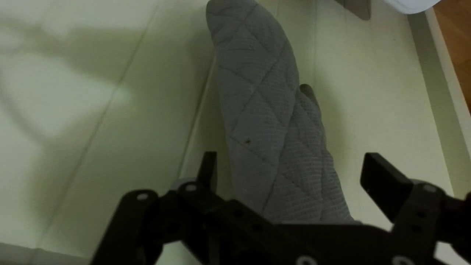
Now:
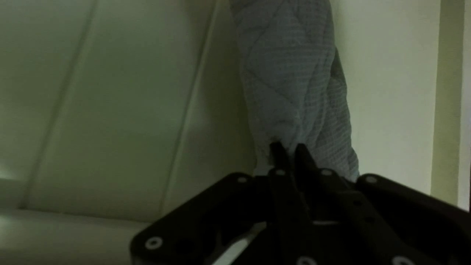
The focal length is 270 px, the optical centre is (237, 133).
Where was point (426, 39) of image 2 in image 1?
[416, 109]
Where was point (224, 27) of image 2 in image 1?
[208, 115]
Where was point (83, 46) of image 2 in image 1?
[94, 137]
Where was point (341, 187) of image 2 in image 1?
on the gripper
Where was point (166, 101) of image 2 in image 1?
[157, 175]
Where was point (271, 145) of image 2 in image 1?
moved
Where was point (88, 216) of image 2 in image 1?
out of view
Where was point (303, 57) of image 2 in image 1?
[254, 125]
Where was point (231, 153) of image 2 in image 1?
hidden
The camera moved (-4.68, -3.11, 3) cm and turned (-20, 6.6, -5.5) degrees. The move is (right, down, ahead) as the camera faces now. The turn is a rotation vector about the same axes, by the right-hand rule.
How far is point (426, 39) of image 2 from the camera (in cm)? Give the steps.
Same point in image 1: (416, 109)
Lens distortion: small
With the camera's turn undone = (416, 109) rotated by (20, -6.6, 5.5) degrees = (393, 29)
Parallax in x = 393 - 426 = -33 px
Pixels from centre = 393 - 237 = 156 px
Depth = (focal length × move right - pixels from centre × move ahead) / parallax = (270 × (-4.68) - 156 × 3) / (-33) = (-1263.6 - 468) / (-33) = -1731.6 / (-33) = 52.5 cm
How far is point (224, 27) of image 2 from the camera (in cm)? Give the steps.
Same point in image 1: (208, 115)
Lens distortion: small
With the camera's turn undone = (208, 115) rotated by (20, -6.6, 5.5) degrees = (178, 8)
Parallax in x = 178 - 224 = -46 px
Pixels from centre = 178 - 237 = -59 px
Depth = (focal length × move right - pixels from centre × move ahead) / parallax = (270 × (-4.68) - (-59) × 3) / (-46) = (-1263.6 - (-177)) / (-46) = -1086.6 / (-46) = 23.6 cm
